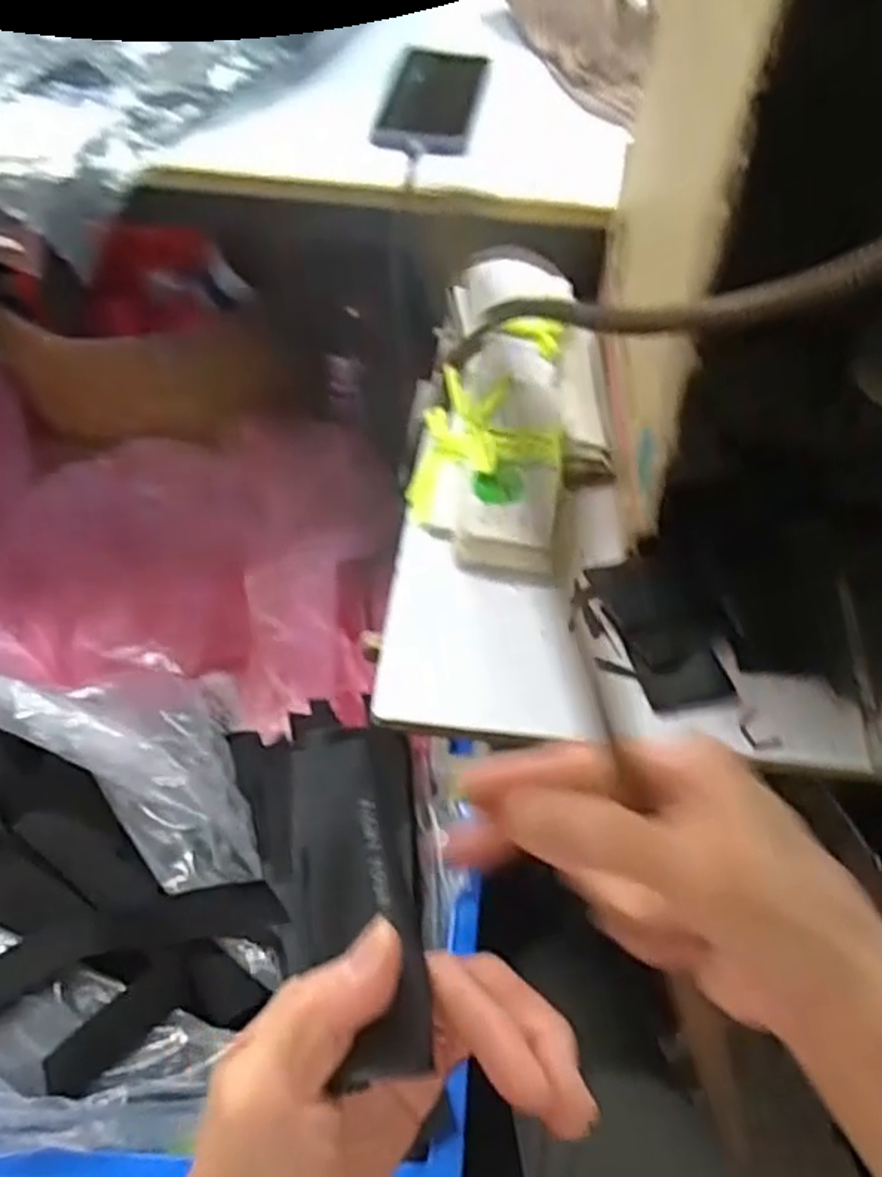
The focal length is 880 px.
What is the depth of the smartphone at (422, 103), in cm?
70.7
